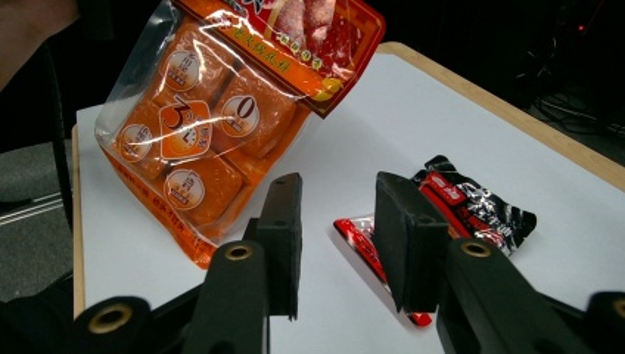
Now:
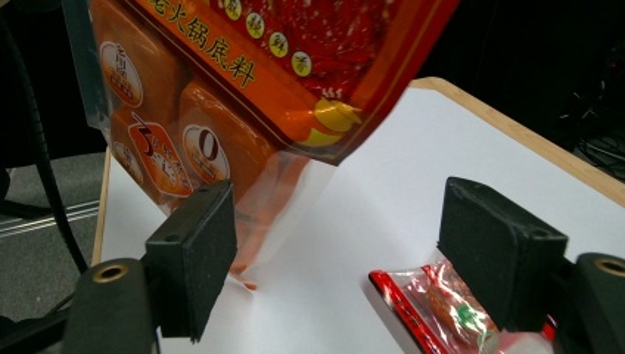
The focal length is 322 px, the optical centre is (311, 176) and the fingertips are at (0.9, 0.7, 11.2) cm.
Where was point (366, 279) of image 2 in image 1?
[331, 226]
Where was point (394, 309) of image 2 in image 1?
[356, 248]
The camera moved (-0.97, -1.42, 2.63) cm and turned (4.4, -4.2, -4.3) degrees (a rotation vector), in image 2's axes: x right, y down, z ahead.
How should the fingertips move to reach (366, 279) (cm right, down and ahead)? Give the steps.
Same point in image 1: (331, 226)
Lens distortion: small
Without the rotation = (331, 226) rotated by (-4.4, 4.2, 4.3) degrees = (350, 254)
Parallax in y = 254 − 279 = -25 px
Pixels from centre = 254 − 176 = 78 px
Depth = (focal length × move down − pixels from centre × move ahead) / parallax = (322 × (-1.42) − 78 × 2.63) / (-25) = (-457.24 − 205.14) / (-25) = -662.38 / (-25) = 26.5 cm
Right of the camera = (x − centre x) × depth / focal length = (366 − 311) × 26.5 / 322 = 4.5 cm
Down from the camera = (y − centre y) × depth / focal length = (279 − 176) × 26.5 / 322 = 8.5 cm
From the fingertips = (right, down, depth) − fingertips = (4.5, 8.5, 26.5) − (0.9, 0.7, 11.2) = (3.6, 7.8, 15.3) cm
Would closing now pinch that exact spot? no
